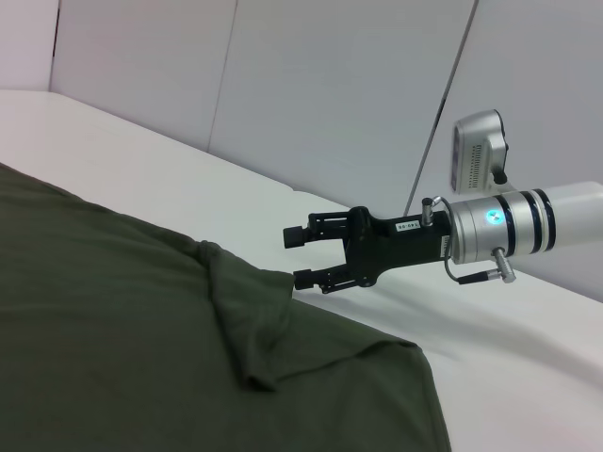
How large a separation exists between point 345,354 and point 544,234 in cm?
20.4

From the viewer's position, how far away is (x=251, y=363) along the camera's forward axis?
1.389 ft

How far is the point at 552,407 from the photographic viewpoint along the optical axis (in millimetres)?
480

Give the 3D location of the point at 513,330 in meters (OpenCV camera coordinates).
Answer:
(0.231, 0.107, 0.614)

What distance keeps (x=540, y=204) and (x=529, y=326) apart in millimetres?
187

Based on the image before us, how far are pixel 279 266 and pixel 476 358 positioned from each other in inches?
8.51

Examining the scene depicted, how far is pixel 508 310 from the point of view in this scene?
2.179ft

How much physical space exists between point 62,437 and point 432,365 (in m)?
0.30

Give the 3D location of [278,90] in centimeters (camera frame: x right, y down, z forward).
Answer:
(-2.7, -22.7, 93.8)

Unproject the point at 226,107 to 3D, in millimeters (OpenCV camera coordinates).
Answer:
(-117, -210, 987)

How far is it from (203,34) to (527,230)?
2.235 ft

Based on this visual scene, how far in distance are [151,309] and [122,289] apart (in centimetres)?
3.8

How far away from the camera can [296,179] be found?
0.95 metres

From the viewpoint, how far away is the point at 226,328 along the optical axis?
0.46m

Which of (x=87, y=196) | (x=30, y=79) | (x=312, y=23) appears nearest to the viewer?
(x=87, y=196)

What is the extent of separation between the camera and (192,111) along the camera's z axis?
1.02 meters

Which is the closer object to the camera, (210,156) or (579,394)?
(579,394)

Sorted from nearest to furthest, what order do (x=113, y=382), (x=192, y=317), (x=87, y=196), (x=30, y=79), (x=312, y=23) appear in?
(x=113, y=382) → (x=192, y=317) → (x=87, y=196) → (x=312, y=23) → (x=30, y=79)

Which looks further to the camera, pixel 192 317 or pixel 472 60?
pixel 472 60

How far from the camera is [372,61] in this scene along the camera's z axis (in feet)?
2.82

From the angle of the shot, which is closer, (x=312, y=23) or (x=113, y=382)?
(x=113, y=382)

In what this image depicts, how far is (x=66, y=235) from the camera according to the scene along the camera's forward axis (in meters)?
0.55

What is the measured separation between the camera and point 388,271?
68.8 cm
